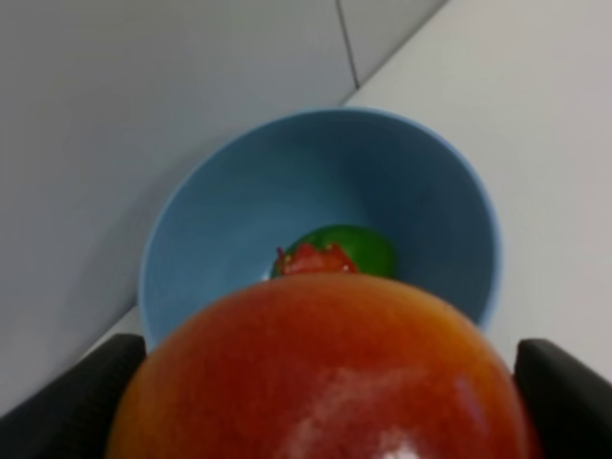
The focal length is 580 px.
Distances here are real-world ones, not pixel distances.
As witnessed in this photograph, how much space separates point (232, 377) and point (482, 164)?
15.52 inches

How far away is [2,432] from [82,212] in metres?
0.31

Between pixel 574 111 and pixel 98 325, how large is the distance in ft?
1.28

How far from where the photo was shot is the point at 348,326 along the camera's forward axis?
3.48 inches

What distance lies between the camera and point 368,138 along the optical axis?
37.3 centimetres

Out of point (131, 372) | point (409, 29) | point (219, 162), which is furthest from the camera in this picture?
point (409, 29)

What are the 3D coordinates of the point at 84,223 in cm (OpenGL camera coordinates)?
(-14.7, 0.6, -38.0)

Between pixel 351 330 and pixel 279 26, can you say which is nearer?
pixel 351 330

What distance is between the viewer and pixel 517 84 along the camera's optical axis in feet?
1.56

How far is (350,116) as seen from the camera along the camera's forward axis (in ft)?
1.20

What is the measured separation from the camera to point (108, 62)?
0.34 metres

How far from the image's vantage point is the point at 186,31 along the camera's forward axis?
0.36 metres

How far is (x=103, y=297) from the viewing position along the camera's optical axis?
1.374 feet

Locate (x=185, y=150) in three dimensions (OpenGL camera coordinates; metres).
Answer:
(-0.088, 0.058, -0.410)

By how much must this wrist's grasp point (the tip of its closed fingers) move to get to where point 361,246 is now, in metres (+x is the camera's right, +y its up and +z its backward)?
(0.031, 0.021, -0.273)

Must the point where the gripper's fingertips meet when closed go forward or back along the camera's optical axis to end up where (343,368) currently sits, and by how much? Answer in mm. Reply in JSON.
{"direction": "back", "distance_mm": 41}

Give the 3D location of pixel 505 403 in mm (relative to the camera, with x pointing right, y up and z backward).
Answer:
(30, -26, -90)

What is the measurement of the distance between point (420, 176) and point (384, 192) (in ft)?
0.11

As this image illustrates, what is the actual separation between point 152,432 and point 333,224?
345 millimetres

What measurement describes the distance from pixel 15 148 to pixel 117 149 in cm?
6.2

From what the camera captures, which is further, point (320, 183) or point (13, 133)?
point (320, 183)

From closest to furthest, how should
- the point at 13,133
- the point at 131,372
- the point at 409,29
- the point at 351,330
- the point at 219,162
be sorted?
the point at 351,330 → the point at 131,372 → the point at 13,133 → the point at 219,162 → the point at 409,29

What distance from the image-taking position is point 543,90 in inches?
18.38

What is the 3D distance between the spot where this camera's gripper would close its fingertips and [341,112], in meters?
0.26

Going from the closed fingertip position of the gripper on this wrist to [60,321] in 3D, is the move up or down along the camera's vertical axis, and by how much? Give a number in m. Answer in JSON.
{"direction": "down", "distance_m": 0.032}

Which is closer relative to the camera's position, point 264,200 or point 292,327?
point 292,327

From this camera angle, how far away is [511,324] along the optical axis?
374 millimetres
